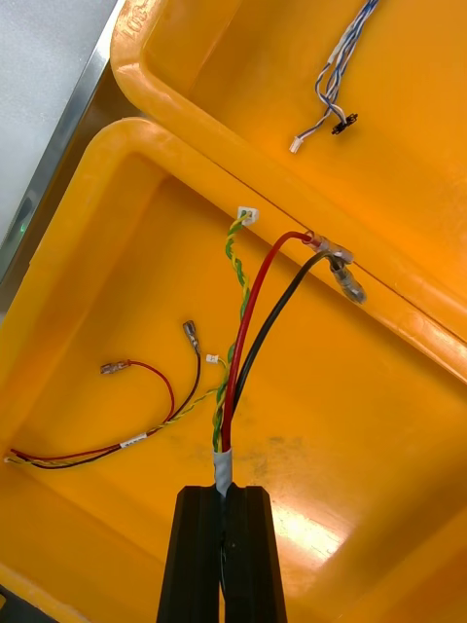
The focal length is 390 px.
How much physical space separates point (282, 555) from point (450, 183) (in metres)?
0.292

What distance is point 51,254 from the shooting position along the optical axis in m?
0.191

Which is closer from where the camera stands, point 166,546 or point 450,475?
point 450,475

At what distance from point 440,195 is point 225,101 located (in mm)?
136

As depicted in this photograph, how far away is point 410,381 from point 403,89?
175 mm

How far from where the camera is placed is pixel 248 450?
0.280 metres

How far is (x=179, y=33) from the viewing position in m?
0.177

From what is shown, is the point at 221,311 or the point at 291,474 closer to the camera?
the point at 221,311

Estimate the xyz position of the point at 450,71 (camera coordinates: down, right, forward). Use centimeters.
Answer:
(-12.9, 12.1, 20.3)

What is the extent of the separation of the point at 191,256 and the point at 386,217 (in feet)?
0.398

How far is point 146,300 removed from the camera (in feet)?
0.854

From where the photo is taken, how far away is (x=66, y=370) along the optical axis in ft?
0.926

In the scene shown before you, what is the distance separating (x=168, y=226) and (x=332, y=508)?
23.6cm

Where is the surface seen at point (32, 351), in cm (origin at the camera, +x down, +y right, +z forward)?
(2.5, -11.7, 23.2)

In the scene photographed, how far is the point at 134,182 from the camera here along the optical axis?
0.207 m

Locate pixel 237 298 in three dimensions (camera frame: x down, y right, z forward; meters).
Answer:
(-0.009, 0.008, 0.252)

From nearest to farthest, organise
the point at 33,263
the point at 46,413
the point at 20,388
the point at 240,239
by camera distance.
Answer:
the point at 33,263, the point at 240,239, the point at 20,388, the point at 46,413

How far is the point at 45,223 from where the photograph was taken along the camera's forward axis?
0.241 metres

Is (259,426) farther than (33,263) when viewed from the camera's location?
Yes

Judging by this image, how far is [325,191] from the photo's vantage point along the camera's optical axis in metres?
0.227

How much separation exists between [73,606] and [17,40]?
365 mm

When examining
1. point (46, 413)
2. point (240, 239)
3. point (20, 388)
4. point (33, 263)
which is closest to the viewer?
point (33, 263)

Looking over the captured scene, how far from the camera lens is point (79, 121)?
21.2 centimetres
